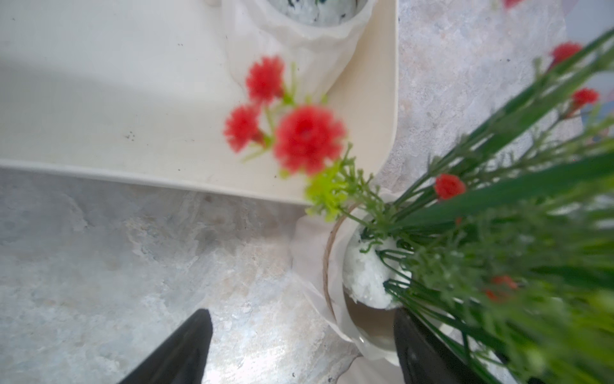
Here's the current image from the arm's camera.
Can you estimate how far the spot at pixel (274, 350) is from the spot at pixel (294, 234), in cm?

Best guess: 8.7 cm.

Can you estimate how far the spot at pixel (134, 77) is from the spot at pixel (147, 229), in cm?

Best guess: 10.2 cm.

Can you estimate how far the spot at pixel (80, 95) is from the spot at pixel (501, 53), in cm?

Best guess: 43.8 cm.

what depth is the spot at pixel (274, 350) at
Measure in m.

Maybe 0.171 m.

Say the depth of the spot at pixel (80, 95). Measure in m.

The spot at pixel (80, 95) sits about 0.144 m away.

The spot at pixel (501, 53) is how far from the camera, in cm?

I'd say 27.4 cm.

